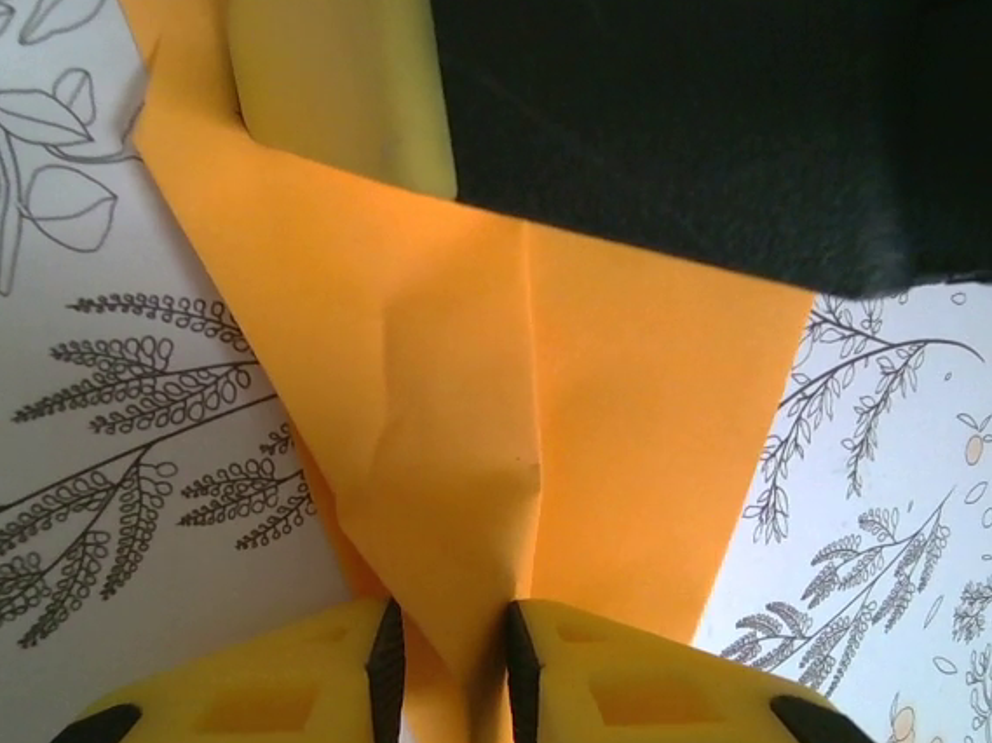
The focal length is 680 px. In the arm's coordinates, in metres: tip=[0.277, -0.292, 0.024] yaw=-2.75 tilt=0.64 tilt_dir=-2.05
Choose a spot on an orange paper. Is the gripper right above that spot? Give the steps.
Orange paper: at (530, 405)
Going straight down, the gripper lands at: (455, 628)
Offset right in the image ~ 0.013 m
Offset up in the image ~ 0.031 m
Image right, in the arm's axes = (cos(yaw), sin(yaw)) = (cos(-2.75), sin(-2.75)) = (-0.924, -0.382)
Image up, in the arm's axes = (-sin(yaw), cos(yaw)) = (0.382, -0.924)
Move = offset right * image right + offset up * image up = 0.013 * (-0.924, -0.382) + 0.031 * (0.382, -0.924) = (0.000, -0.034) m
Target = tip + move = (0.277, -0.292) + (0.000, -0.034) = (0.277, -0.326) m
Distance to move = sqrt(0.000**2 + (-0.034)**2) = 0.034 m
Lined up (within 0.02 m)? 0.034 >= 0.02, so no
